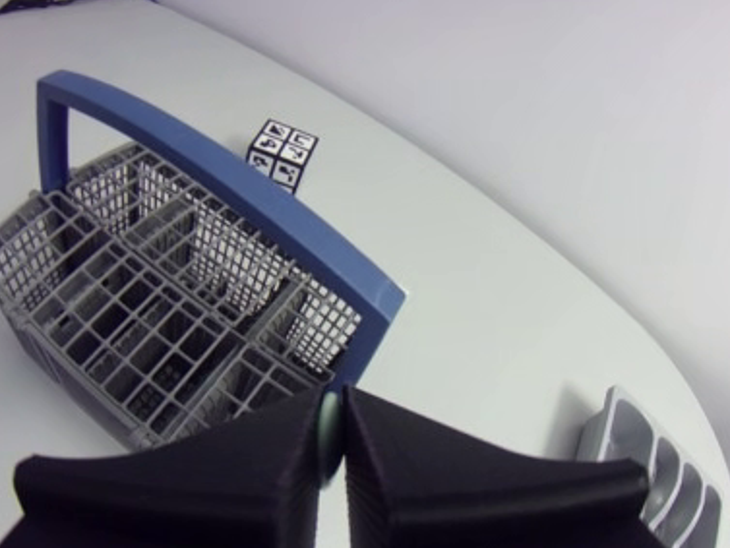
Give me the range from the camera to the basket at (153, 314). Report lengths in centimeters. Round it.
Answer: 21
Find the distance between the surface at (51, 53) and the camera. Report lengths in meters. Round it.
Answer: 0.48
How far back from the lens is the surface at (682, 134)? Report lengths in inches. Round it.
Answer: 18
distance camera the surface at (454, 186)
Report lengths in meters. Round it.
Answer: 0.61
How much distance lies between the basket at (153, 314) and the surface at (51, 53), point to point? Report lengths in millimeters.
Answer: 578
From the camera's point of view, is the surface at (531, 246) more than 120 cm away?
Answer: No.
